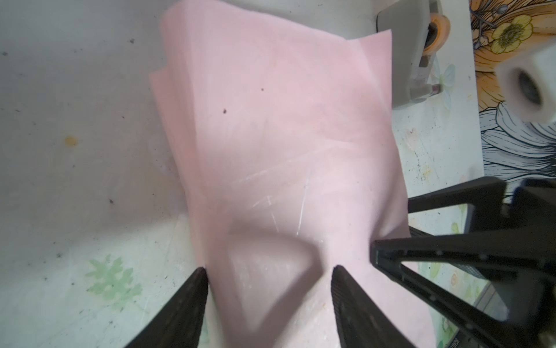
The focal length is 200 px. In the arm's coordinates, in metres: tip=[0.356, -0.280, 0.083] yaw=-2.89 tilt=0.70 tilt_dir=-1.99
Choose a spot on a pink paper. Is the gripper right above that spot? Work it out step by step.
Pink paper: at (273, 96)
Where the gripper would land: (269, 280)
Offset right in the image ≈ -0.007 m (measured in the arm's xy plane; from this camera angle, the point appears right of the landing spot)
Offset up in the image ≈ 0.077 m
Image right, in the arm's axes = (cos(yaw), sin(yaw)) = (cos(-2.89), sin(-2.89)) = (-0.969, -0.249)
Image up, in the arm's axes = (-sin(yaw), cos(yaw)) = (0.249, -0.969)
Move = offset right × image right + offset up × image up = -0.007 × (-0.969, -0.249) + 0.077 × (0.249, -0.969) = (0.026, -0.073) m
New position = tip + move = (0.356, -0.280) + (0.026, -0.073) = (0.382, -0.353) m
Length of the move = √(0.026² + (-0.073)²) = 0.077 m
Lined up (within 0.02 m)? 0.077 ≥ 0.02, so no
